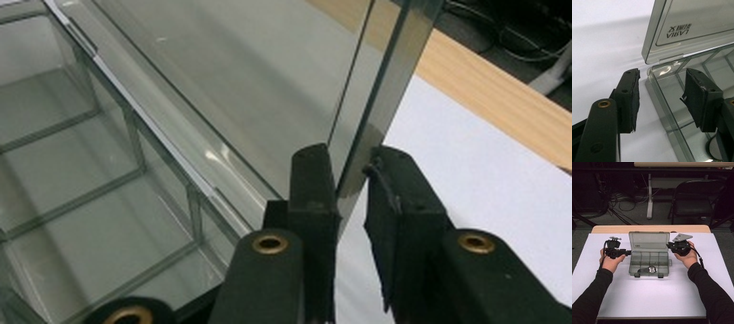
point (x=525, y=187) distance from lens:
21.6 cm
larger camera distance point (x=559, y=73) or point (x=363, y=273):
point (x=559, y=73)
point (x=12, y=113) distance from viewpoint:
21.8 cm
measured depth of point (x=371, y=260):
18.2 cm
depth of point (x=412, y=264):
7.5 cm
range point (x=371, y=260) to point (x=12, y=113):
19.2 cm
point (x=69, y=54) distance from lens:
22.2 cm
